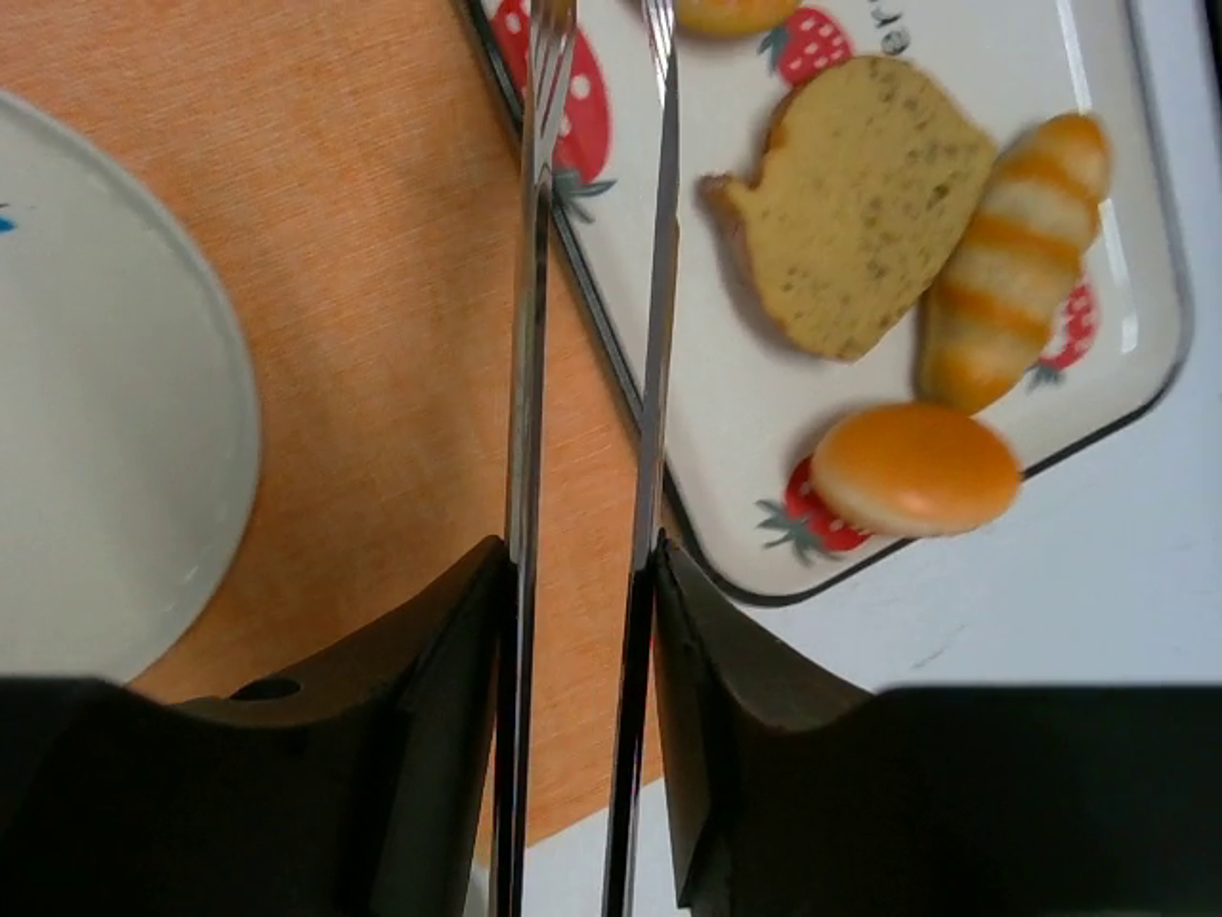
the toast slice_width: 108 millimeters
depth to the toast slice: 281 millimeters
